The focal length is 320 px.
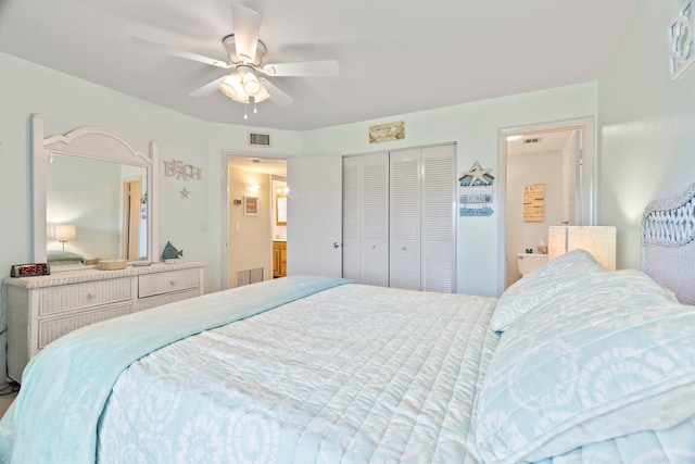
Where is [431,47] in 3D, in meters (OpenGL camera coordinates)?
(0.57, 1.25, -2.14)

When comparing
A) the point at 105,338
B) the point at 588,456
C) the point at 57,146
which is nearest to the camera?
the point at 588,456

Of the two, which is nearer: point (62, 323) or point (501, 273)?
point (62, 323)

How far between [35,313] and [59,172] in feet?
3.62

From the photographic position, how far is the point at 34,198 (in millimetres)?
2336

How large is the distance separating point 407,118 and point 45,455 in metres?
3.58

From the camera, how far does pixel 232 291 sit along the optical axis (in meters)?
1.90

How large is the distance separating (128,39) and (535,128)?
10.7 feet

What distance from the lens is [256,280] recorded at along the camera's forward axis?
18.9 feet

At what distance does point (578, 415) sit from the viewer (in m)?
0.57

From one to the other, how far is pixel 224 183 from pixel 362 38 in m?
2.42

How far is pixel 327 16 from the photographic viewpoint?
5.94 feet

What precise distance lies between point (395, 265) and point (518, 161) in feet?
9.49

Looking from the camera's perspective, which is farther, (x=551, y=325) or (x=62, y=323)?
(x=62, y=323)

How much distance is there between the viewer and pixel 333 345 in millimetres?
1205

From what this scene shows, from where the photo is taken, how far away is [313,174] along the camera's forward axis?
3.93 meters

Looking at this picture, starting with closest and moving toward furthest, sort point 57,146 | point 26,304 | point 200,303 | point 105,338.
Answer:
1. point 105,338
2. point 200,303
3. point 26,304
4. point 57,146

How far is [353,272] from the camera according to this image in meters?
3.86

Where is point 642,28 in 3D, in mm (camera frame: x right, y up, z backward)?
(1527, 1051, -1636)

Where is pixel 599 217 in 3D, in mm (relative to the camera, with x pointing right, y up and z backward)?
(2043, 114, -2557)

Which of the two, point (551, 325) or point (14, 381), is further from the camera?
point (14, 381)

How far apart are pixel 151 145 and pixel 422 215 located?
2854mm

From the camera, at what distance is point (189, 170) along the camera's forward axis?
347 cm
